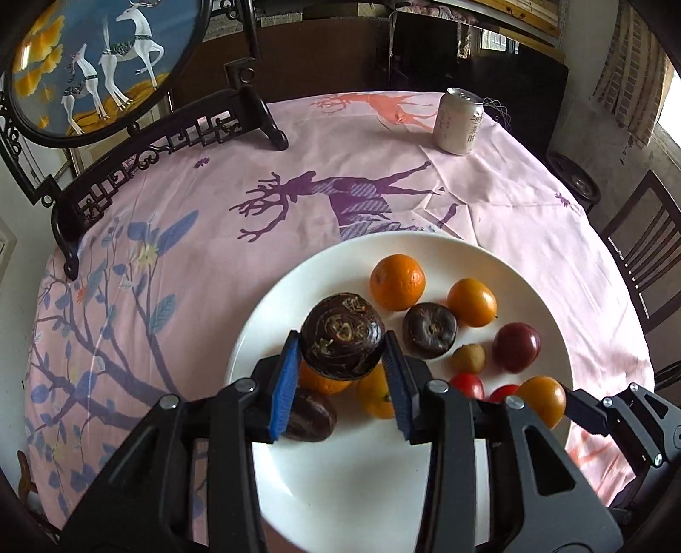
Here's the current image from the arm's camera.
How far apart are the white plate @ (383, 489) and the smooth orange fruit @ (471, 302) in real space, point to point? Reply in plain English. The smooth orange fruit @ (471, 302) lies at a distance from the white plate @ (383, 489) of about 14.5 cm.
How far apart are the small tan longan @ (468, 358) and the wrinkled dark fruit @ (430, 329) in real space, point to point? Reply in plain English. The wrinkled dark fruit @ (430, 329) lies at a distance from the small tan longan @ (468, 358) of about 3.5 cm.
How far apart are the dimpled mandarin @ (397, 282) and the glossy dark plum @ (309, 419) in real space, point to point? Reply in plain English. The glossy dark plum @ (309, 419) lies at a distance from the dimpled mandarin @ (397, 282) of about 10.4 cm.
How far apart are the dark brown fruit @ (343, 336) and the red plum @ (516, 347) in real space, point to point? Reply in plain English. The red plum @ (516, 347) lies at a distance from the dark brown fruit @ (343, 336) of about 12.8 cm.
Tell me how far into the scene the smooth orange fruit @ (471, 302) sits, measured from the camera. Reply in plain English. Relative to the camera, the smooth orange fruit @ (471, 302) sits at a depth of 16.8 cm.
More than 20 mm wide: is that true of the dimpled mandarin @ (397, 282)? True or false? true
